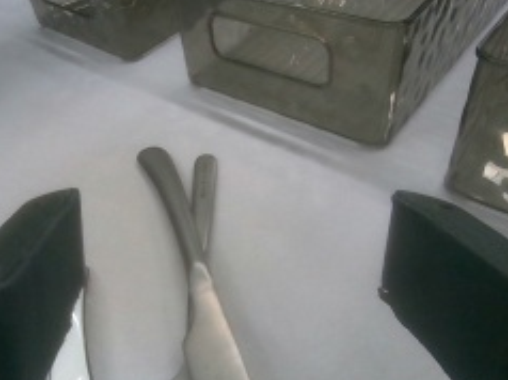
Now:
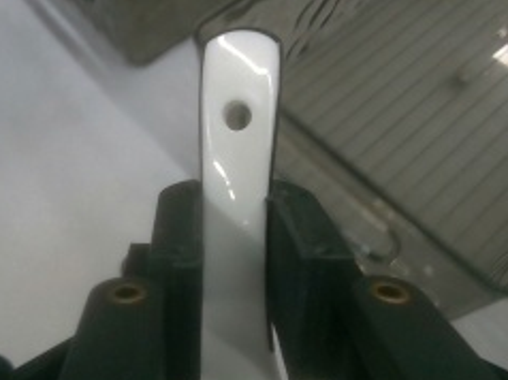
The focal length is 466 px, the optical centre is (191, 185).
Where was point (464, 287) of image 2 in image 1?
[375, 44]
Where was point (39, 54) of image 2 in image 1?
[54, 70]
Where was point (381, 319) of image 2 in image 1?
on the gripper
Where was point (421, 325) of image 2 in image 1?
on the gripper
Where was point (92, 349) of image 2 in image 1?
on the gripper
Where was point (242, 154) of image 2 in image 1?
out of view
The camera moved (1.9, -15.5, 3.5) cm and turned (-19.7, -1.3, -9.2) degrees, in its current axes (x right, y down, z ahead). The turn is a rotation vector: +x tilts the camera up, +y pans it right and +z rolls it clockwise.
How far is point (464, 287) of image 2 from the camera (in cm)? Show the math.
In image 1: (375, 44)
Lens distortion: small
With the camera's turn undone = (375, 44) rotated by (19.7, 1.3, 9.2) degrees = (460, -120)
Disparity in y = -120 − 287 = -407 px
Pixels from centre = -120 − 185 = -305 px
Depth = (focal length × move down − pixels from centre × move ahead) / disparity = (466 × (-15.5) − (-305) × 3.5) / (-407) = (-7223 − (-1067.5)) / (-407) = -6155.5 / (-407) = 15.1 cm
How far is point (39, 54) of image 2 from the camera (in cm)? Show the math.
In image 1: (54, 70)
Lens distortion: small
With the camera's turn undone = (54, 70) rotated by (19.7, 1.3, 9.2) degrees = (81, -147)
Disparity in y = -147 − 54 = -201 px
Pixels from centre = -147 − 185 = -332 px
Depth = (focal length × move down − pixels from centre × move ahead) / disparity = (466 × (-15.5) − (-332) × 3.5) / (-201) = (-7223 − (-1162)) / (-201) = -6061 / (-201) = 30.2 cm
